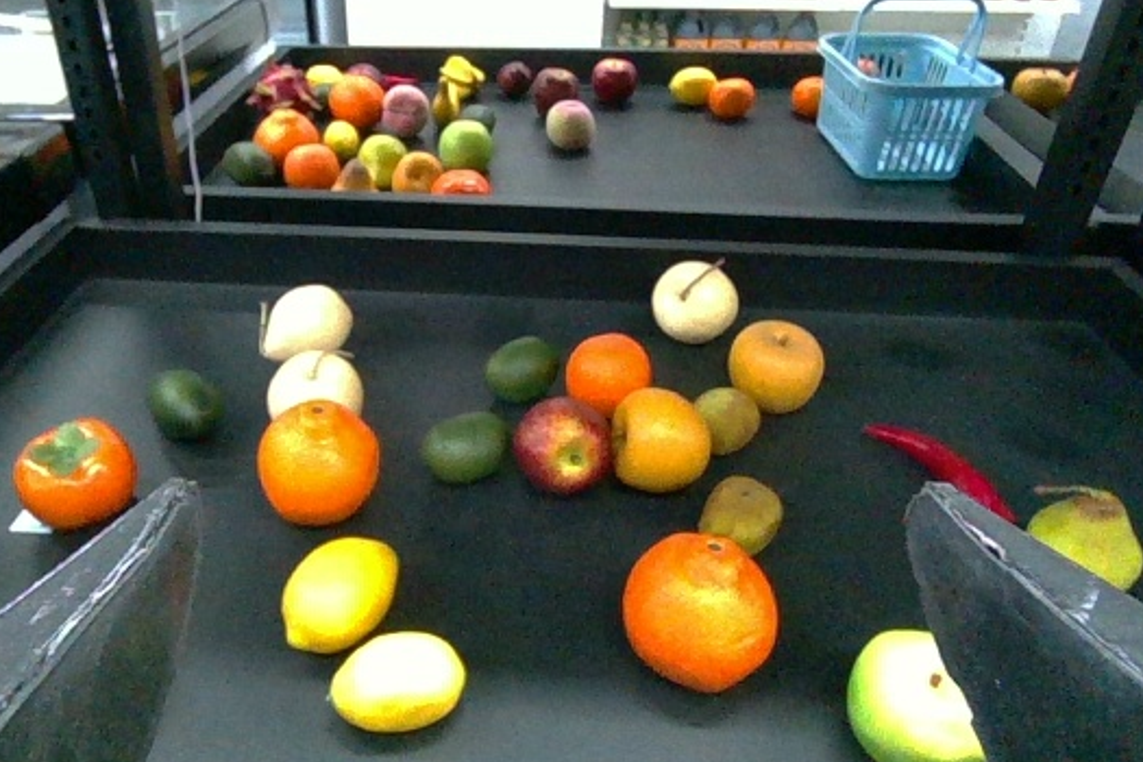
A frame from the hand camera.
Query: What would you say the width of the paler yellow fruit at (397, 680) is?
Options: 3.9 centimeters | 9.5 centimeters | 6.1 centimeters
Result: 6.1 centimeters
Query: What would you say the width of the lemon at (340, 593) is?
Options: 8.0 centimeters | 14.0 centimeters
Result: 8.0 centimeters
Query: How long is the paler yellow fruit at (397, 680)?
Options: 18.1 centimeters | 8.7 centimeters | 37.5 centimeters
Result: 8.7 centimeters
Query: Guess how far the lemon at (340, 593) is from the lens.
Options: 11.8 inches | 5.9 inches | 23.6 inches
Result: 23.6 inches
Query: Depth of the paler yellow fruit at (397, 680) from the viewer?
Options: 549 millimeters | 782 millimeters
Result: 549 millimeters
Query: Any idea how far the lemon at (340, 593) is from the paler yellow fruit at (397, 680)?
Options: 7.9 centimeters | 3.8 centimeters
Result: 7.9 centimeters
